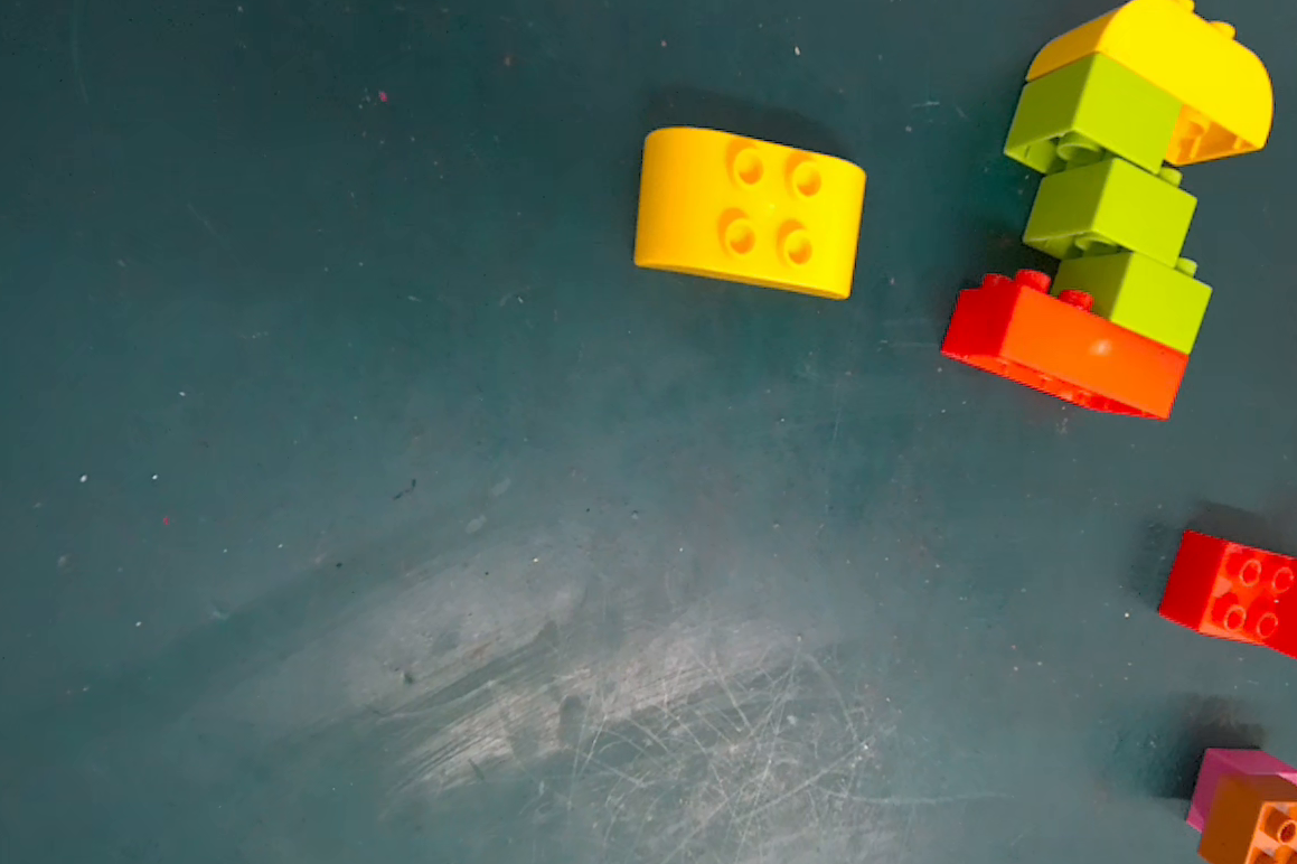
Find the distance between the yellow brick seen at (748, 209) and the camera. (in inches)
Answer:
7.7 inches.
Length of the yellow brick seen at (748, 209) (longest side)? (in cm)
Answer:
5.9 centimetres.
